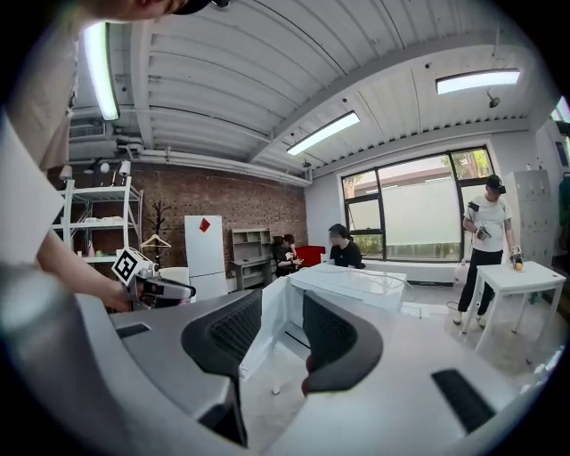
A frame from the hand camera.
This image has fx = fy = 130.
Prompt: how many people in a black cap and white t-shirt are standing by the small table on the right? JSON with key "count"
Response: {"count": 1}

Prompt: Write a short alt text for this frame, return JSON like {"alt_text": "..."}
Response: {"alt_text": "Fisheye view past gripper jaws into a room with a brick wall, white tables, a large window and several people"}

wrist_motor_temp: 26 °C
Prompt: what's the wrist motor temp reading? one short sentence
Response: The wrist motor temperature is 26 °C.

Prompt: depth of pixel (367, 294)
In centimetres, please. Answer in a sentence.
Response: I'd say 35 centimeters.

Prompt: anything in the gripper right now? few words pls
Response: Nothing that I can see

